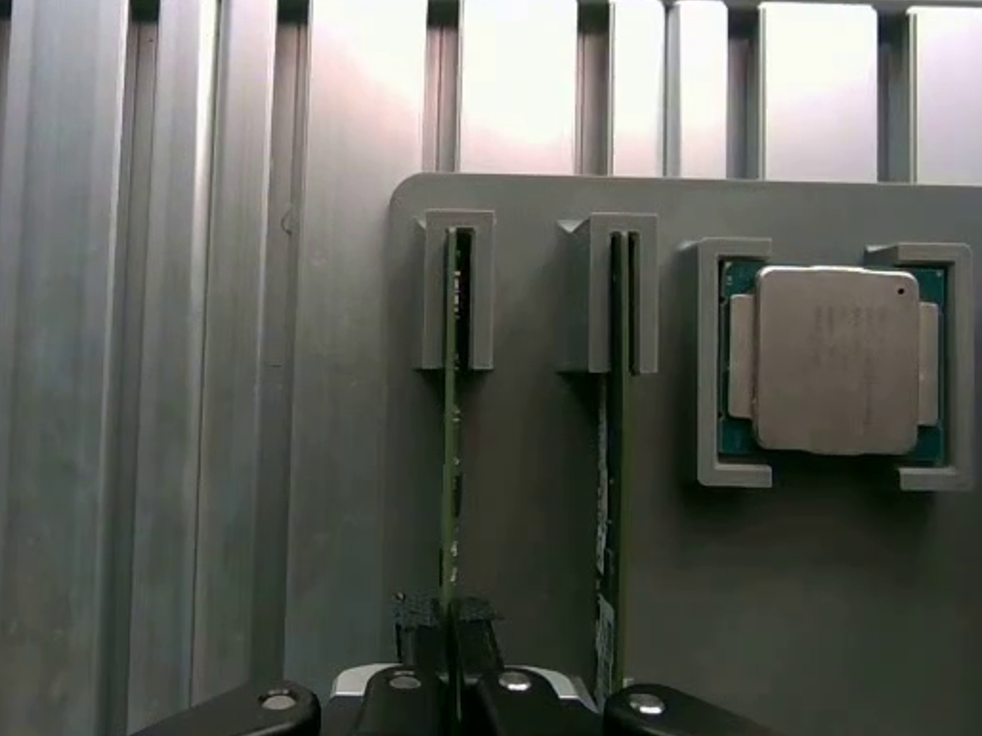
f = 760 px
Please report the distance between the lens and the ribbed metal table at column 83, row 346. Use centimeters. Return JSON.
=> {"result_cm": 19.2}
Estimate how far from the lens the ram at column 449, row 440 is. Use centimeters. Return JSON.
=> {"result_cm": 17.2}
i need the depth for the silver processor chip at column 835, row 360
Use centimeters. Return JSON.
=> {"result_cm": 17.1}
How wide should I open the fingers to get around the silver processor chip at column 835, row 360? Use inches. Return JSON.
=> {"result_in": 1.5}
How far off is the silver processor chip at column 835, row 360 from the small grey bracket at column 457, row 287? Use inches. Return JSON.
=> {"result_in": 3.5}
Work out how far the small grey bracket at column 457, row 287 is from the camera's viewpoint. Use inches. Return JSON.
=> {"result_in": 6.6}
